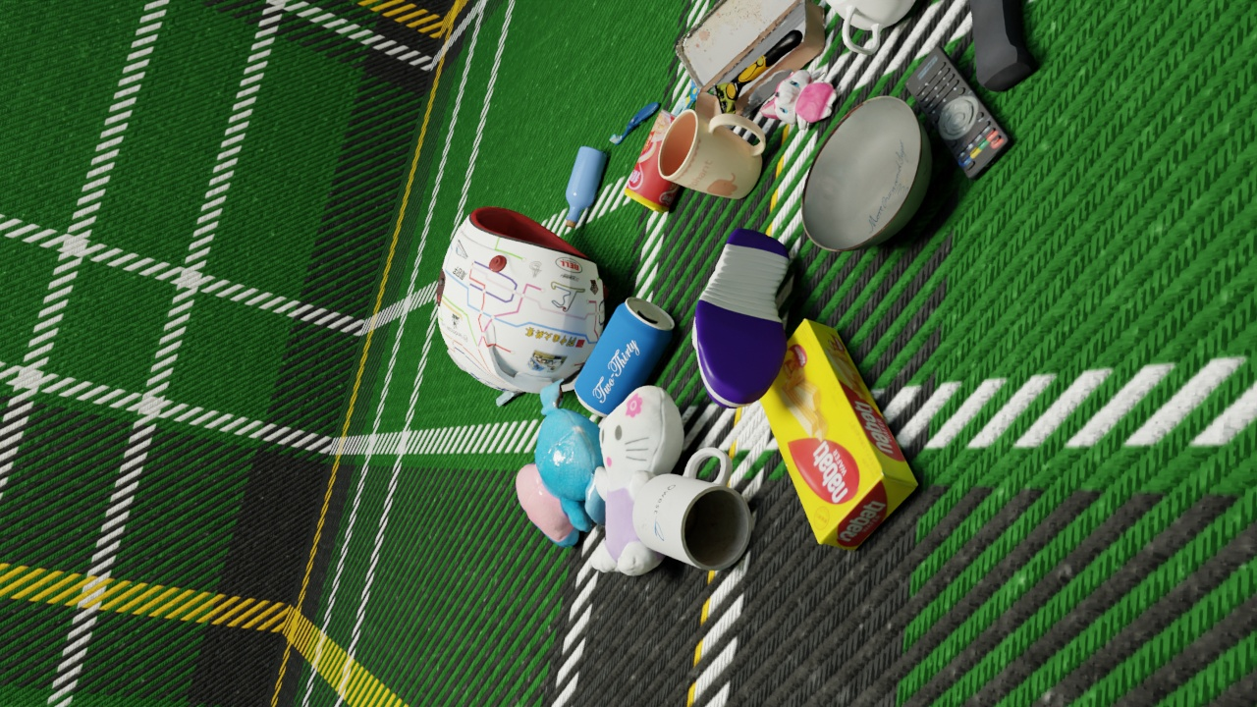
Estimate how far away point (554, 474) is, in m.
1.13
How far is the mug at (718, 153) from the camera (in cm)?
105.1
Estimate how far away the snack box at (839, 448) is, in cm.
80.6
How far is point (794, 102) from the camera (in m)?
0.97
